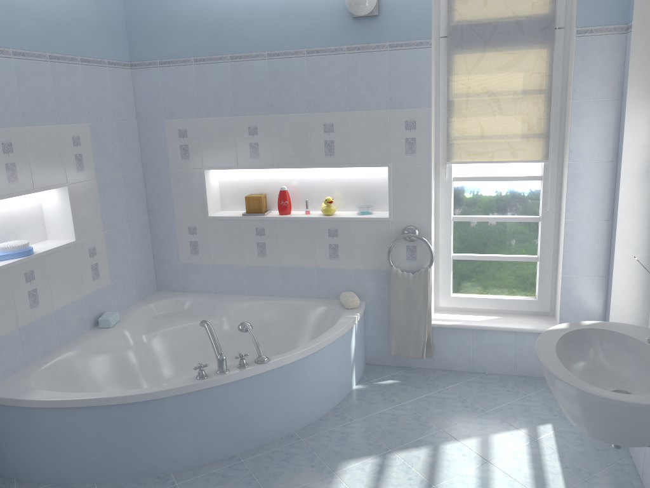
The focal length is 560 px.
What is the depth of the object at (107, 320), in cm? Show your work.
Edges: (98, 319), (119, 319)
Actual size ≈ 13.3 cm
Size in the image = 119 - 98 = 21 px
Distance from the camera = focal length × actual size / size in the image = 560 × 13.3 / 21 = 354.7 cm
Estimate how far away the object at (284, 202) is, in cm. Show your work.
Edges: (284, 186), (284, 215)
Actual size ≈ 19.0 cm
Size in the image = 215 - 186 = 29 px
Distance from the camera = focal length × actual size / size in the image = 560 × 19.0 / 29 = 366.9 cm
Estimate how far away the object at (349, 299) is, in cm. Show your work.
Edges: (339, 300), (359, 300)
Actual size ≈ 12.9 cm
Size in the image = 359 - 339 = 20 px
Distance from the camera = focal length × actual size / size in the image = 560 × 12.9 / 20 = 361.2 cm
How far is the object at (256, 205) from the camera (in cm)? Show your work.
Edges: (245, 204), (266, 204)
Actual size ≈ 14.7 cm
Size in the image = 266 - 245 = 21 px
Distance from the camera = focal length × actual size / size in the image = 560 × 14.7 / 21 = 392.0 cm
